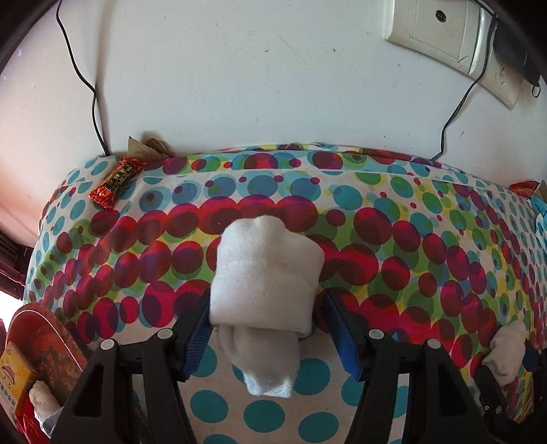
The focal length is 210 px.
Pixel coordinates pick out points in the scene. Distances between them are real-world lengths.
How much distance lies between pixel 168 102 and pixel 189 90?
25 millimetres

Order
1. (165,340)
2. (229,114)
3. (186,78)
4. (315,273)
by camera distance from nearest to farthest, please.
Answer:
1. (165,340)
2. (315,273)
3. (186,78)
4. (229,114)

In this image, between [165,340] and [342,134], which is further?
[342,134]

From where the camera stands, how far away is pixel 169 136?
0.178 metres

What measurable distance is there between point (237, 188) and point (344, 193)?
8.5 cm

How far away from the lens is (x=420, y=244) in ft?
0.429

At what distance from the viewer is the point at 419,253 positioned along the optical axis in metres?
0.128

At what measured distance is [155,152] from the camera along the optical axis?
0.186 metres

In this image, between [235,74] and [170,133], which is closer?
[235,74]

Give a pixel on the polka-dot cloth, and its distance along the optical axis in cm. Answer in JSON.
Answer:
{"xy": [426, 239], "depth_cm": 13.2}

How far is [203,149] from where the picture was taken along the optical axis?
19.5 centimetres

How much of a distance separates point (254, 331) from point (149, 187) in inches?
6.53

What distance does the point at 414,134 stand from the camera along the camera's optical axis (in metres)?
0.148

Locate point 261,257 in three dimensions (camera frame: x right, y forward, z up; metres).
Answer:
(-0.003, 0.086, -0.009)

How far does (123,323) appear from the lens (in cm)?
11.8

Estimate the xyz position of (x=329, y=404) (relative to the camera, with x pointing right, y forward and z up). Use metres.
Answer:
(0.035, 0.090, -0.099)

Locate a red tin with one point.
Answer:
(44, 342)

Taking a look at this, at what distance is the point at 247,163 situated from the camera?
176mm

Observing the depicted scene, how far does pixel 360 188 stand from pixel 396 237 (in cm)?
5.0
